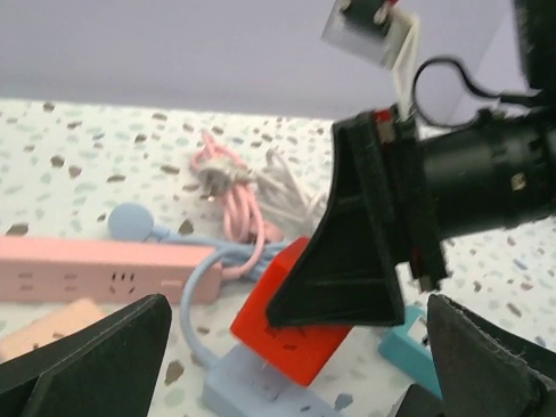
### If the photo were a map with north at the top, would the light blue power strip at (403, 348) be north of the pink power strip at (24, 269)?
No

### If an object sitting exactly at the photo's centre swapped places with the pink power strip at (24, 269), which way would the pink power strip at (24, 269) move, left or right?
Right

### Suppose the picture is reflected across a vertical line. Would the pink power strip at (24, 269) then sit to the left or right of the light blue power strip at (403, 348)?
Right

